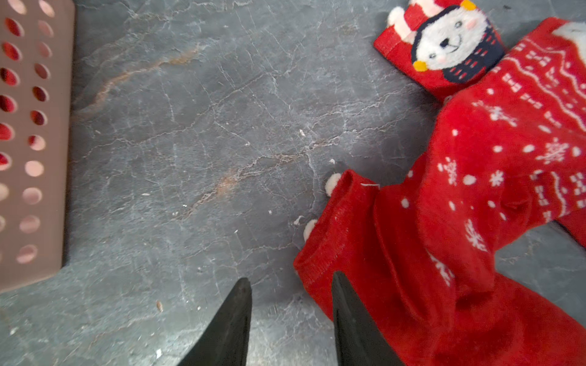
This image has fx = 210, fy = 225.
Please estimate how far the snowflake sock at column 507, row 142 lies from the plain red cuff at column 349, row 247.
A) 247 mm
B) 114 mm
B
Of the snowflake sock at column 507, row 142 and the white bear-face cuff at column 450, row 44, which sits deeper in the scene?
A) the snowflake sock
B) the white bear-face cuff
B
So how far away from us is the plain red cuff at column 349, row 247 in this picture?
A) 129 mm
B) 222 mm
A
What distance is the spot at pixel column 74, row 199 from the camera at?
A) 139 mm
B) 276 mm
A
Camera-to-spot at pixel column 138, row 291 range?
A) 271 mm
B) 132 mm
B
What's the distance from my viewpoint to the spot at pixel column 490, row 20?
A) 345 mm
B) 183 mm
B
